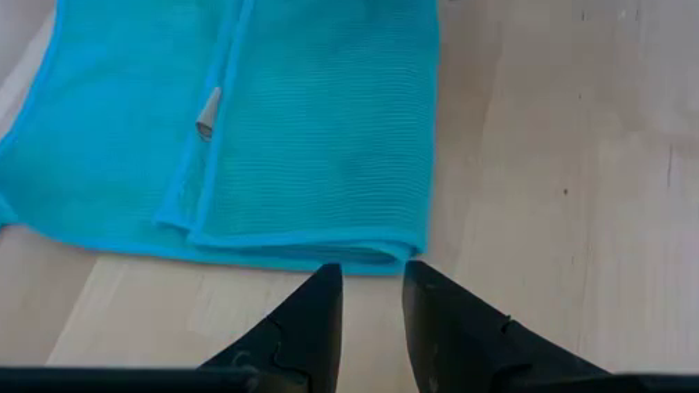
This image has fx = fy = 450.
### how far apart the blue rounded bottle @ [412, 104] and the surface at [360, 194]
no blue rounded bottle in view

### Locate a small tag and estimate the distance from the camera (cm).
[206, 111], 20.8 cm

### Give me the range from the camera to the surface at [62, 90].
21.8 cm

